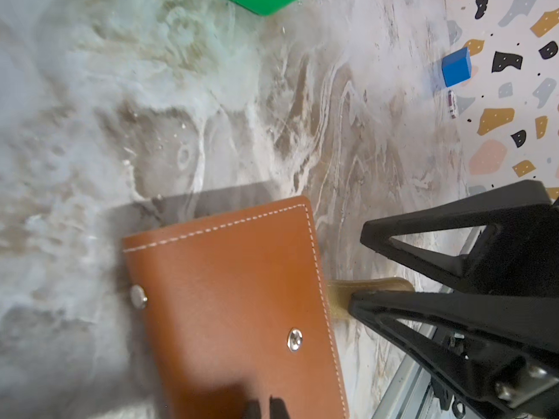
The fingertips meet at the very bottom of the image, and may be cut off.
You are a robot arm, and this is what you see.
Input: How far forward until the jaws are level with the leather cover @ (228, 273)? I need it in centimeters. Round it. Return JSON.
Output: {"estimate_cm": 2}
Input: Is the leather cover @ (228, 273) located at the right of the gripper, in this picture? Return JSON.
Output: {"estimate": false}
